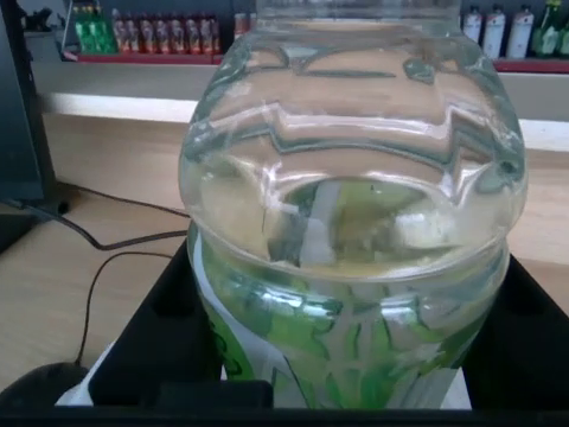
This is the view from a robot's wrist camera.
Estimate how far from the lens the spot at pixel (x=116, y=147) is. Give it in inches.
19
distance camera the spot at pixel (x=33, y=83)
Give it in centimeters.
31
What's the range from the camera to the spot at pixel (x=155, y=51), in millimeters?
1463
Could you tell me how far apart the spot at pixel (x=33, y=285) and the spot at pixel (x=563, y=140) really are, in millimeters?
464
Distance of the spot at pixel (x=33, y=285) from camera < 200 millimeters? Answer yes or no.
no
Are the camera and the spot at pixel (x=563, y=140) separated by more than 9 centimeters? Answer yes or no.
yes
